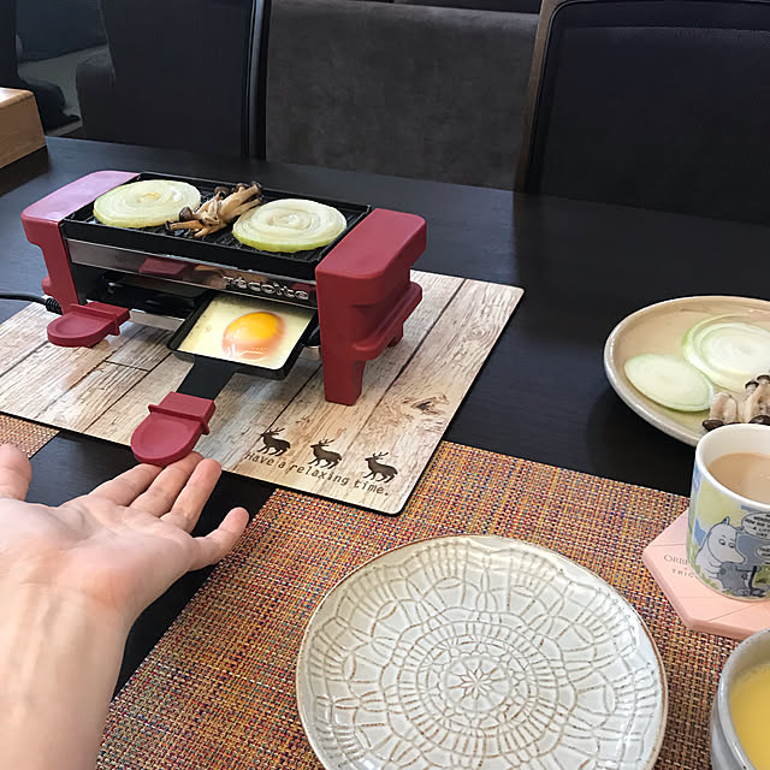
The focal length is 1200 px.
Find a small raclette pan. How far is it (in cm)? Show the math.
Position in the image: (218, 361)
Endpoints: (134, 452), (283, 303)
Apparent span = √((283 - 134)² + (452 - 303)²) = 211 px
Physical span ≈ 14.4 cm
Distance from the camera = focal length × physical span / apparent span = 1200 × 14.4 / 211 = 81.9 cm
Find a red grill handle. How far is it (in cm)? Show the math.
Position in the image: (171, 428)
Endpoints: (136, 457), (209, 398)
Apparent span = √((209 - 136)² + (457 - 398)²) = 94 px
Physical span ≈ 6.0 cm
Distance from the camera = focal length × physical span / apparent span = 1200 × 6.0 / 94 = 76.6 cm
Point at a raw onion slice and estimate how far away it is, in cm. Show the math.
Position in the image: (289, 225)
Endpoints: (232, 229), (347, 221)
Apparent span = √((347 - 232)² + (229 - 221)²) = 115 px
Physical span ≈ 8.0 cm
Distance from the camera = focal length × physical span / apparent span = 1200 × 8.0 / 115 = 83.5 cm
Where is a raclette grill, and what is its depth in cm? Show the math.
Position in the image: (209, 268)
Endpoints: (47, 279), (419, 301)
Apparent span = √((419 - 47)² + (301 - 279)²) = 373 px
Physical span ≈ 25.8 cm
Distance from the camera = focal length × physical span / apparent span = 1200 × 25.8 / 373 = 83.0 cm
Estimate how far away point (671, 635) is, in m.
0.671
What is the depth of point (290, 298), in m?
0.822
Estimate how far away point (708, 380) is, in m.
0.794
